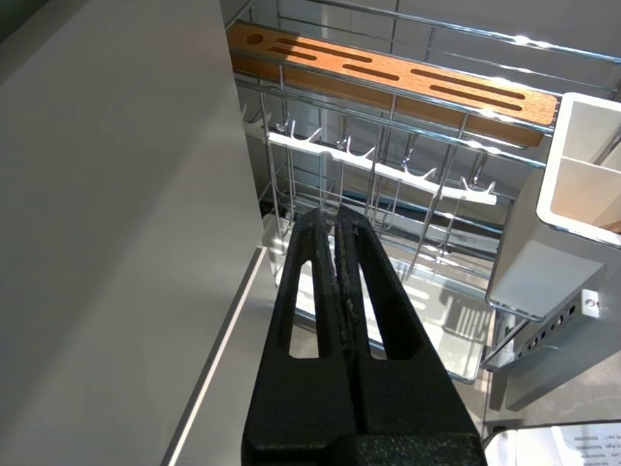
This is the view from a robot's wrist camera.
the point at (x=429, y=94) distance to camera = 0.442 m.
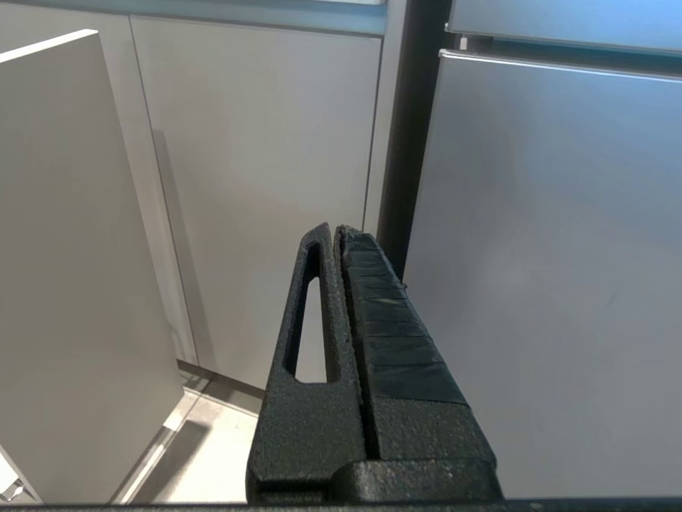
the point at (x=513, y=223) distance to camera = 0.429 m.
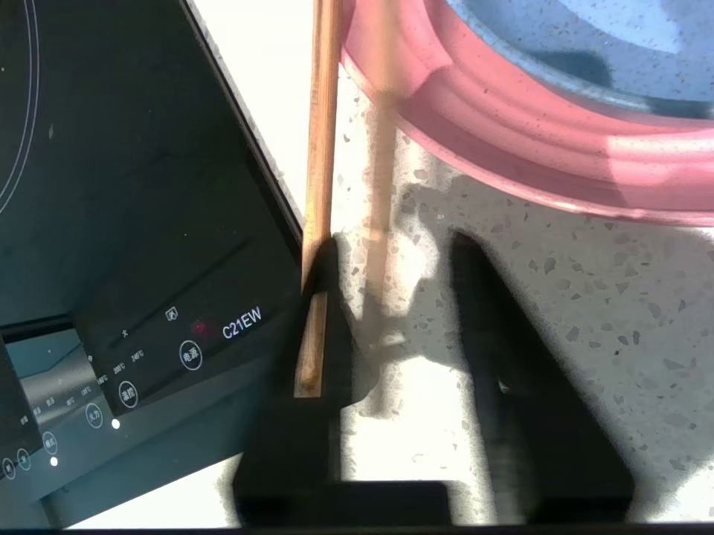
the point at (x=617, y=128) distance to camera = 0.112 m.
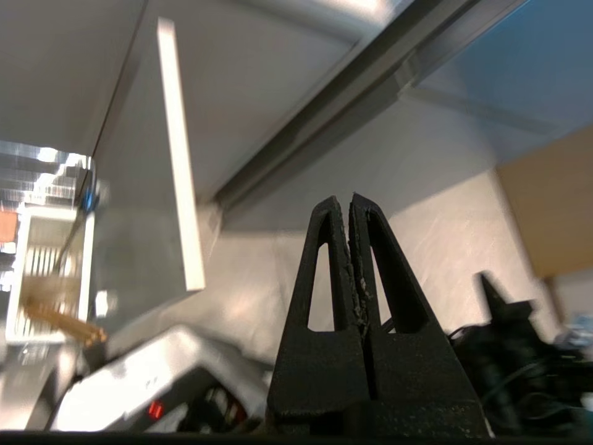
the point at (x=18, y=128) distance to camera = 0.635 m.
